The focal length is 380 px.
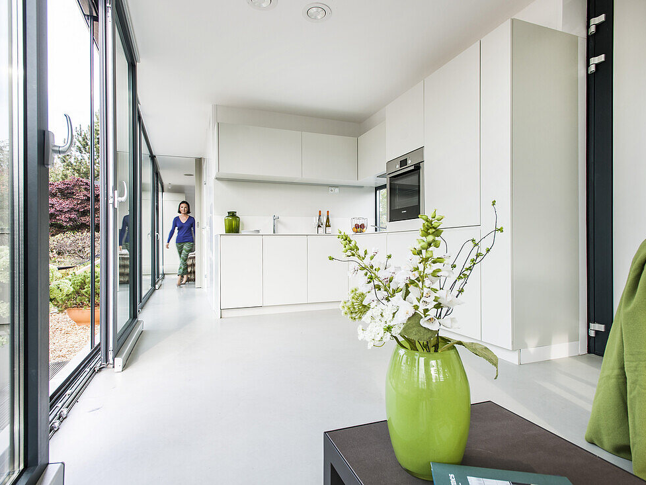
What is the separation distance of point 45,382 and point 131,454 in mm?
442

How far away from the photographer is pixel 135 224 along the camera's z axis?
12.5 feet

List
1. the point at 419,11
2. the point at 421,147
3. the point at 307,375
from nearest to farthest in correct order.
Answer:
the point at 307,375
the point at 419,11
the point at 421,147

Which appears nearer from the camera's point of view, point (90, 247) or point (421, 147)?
point (90, 247)

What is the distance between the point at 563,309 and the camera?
8.10 ft

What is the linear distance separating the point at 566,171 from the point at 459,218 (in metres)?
0.75

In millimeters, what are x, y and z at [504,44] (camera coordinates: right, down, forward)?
(1168, -1277, 2386)

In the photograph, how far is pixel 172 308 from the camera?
4.75 metres

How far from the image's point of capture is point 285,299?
13.9 ft

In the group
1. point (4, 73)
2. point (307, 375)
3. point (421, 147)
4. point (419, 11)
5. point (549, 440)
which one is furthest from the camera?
point (421, 147)

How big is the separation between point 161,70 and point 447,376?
3925 mm

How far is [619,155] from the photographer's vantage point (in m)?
2.31

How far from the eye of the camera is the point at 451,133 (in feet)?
9.52

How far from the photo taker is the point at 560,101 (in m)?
2.47

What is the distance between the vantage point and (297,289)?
14.1ft

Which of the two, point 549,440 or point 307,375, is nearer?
point 549,440

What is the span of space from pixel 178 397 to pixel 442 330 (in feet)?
7.19

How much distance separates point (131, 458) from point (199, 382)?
75cm

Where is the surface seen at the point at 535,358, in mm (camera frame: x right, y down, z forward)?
(1383, 750, 2398)

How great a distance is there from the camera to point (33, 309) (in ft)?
3.57

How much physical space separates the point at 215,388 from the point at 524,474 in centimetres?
170

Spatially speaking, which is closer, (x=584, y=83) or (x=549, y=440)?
(x=549, y=440)

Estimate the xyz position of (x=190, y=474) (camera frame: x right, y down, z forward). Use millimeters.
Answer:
(-436, 763, 1256)
